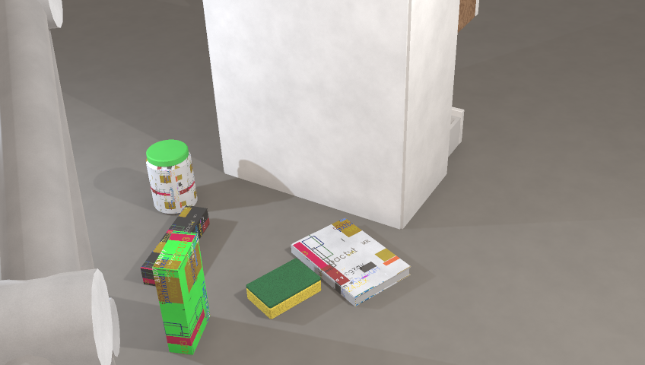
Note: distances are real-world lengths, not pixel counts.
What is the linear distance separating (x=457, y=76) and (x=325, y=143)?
2.185ft

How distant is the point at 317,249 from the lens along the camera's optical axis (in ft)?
4.40

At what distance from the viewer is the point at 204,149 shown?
1672 millimetres

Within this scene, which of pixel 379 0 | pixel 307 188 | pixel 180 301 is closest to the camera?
pixel 180 301

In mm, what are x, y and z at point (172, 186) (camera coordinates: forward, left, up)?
(1430, 286, -8)

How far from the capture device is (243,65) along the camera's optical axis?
1.41 meters

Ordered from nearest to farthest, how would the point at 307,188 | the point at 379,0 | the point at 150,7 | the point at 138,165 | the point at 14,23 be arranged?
the point at 14,23
the point at 379,0
the point at 307,188
the point at 138,165
the point at 150,7

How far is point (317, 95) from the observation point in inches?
53.16

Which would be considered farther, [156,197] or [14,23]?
[156,197]

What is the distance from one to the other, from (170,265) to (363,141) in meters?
0.44

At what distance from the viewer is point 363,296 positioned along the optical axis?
4.098 ft

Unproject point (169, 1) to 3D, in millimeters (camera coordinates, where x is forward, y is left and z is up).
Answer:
(2448, 500, 592)

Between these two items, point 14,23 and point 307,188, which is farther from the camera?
point 307,188

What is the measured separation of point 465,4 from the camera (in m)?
1.43

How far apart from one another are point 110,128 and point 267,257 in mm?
625

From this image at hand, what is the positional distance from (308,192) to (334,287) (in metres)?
0.27

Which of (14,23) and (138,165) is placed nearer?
(14,23)

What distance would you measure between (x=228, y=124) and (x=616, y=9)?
4.547 ft

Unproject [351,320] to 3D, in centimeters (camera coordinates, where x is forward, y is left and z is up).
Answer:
(121.7, -4.7, -22.4)

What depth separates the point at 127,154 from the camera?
65.49 inches

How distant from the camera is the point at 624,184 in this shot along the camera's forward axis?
1.51m

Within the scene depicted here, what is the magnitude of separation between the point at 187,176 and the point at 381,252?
0.40 meters

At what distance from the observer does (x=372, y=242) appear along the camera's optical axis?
53.21 inches
